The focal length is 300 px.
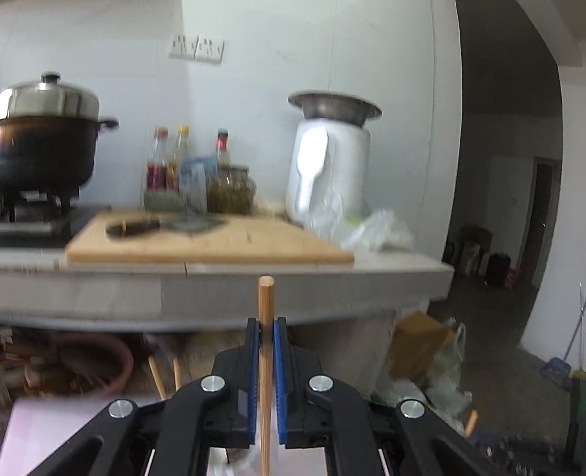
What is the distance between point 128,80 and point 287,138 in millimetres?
556

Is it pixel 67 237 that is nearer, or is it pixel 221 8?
pixel 67 237

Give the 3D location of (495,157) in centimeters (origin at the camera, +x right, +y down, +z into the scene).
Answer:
(329.3, -133.6, 381.9)

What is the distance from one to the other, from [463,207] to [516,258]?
4.040 feet

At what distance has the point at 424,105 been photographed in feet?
3.921

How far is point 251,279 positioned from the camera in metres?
0.395

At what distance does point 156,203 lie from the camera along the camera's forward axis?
0.620 meters

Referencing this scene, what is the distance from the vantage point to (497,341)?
1.914 meters

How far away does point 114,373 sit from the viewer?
1.686 ft

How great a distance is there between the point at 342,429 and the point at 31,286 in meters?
0.399

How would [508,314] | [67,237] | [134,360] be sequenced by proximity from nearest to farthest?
[67,237] < [134,360] < [508,314]

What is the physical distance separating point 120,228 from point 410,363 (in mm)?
1105

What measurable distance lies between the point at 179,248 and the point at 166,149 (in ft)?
1.703

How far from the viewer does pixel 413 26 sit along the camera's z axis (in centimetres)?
108.1

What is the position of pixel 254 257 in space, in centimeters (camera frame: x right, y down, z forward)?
(-5.3, 2.6, 40.6)

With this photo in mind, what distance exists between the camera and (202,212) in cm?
69.9

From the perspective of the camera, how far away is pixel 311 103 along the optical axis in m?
0.764

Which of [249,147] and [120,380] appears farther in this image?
[249,147]

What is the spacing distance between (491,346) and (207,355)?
2259mm

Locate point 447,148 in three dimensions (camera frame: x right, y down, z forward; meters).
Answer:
(0.797, -0.465, 1.317)

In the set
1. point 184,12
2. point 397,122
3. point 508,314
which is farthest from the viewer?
point 508,314

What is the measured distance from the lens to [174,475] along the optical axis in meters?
0.041

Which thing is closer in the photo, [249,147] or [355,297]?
[355,297]
